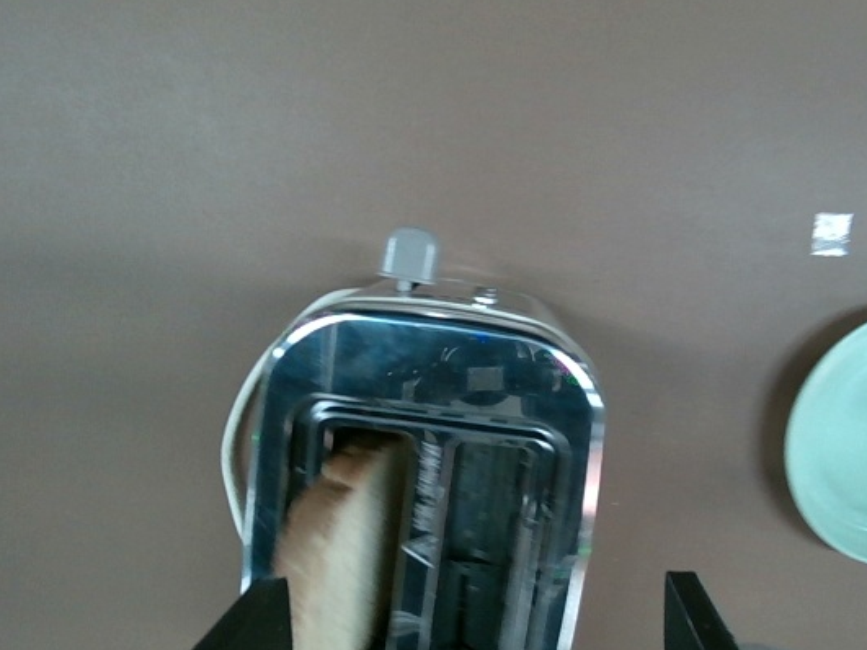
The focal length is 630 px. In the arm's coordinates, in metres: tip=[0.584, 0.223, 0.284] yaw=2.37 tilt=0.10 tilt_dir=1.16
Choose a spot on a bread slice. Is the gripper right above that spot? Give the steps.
Bread slice: pixel (337, 546)
Where the gripper would land: (488, 448)
Offset right in the image ≈ -0.059 m
Offset up in the image ≈ -0.028 m
Image right, in the arm's axes = (cos(yaw), sin(yaw)) = (cos(2.37), sin(2.37)) = (-0.717, 0.697)
Image up, in the arm's axes = (-sin(yaw), cos(yaw)) = (-0.697, -0.717)
Move = offset right × image right + offset up × image up = -0.059 × (-0.717, 0.697) + (-0.028) × (-0.697, -0.717) = (0.062, -0.021) m
Target = tip + move = (0.584, 0.223) + (0.062, -0.021) = (0.646, 0.202) m
Distance to move = √(0.062² + (-0.021)²) = 0.065 m
Lined up (within 0.02 m)? 0.065 ≥ 0.02, so no
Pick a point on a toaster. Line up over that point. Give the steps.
Toaster: pixel (462, 368)
Where the gripper would land: (488, 448)
Offset right in the image ≈ -0.009 m
Offset up in the image ≈ 0.035 m
Image right, in the arm's axes = (cos(yaw), sin(yaw)) = (cos(2.37), sin(2.37)) = (-0.717, 0.697)
Image up, in the arm's axes = (-sin(yaw), cos(yaw)) = (-0.697, -0.717)
Move = offset right × image right + offset up × image up = -0.009 × (-0.717, 0.697) + 0.035 × (-0.697, -0.717) = (-0.018, -0.031) m
Target = tip + move = (0.584, 0.223) + (-0.018, -0.031) = (0.566, 0.192) m
Distance to move = √((-0.018)² + (-0.031)²) = 0.036 m
Already lined up (within 0.02 m)? 0.036 ≥ 0.02, so no
